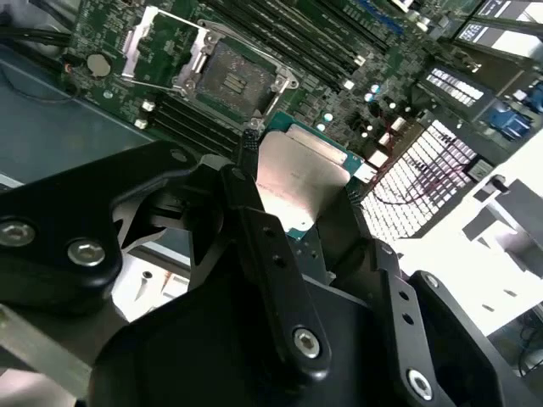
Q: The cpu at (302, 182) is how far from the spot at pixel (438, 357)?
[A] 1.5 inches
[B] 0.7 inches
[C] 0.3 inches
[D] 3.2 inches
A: D
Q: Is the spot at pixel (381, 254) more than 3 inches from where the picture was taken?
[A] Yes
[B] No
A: A
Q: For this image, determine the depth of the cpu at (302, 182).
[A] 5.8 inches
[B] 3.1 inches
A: A
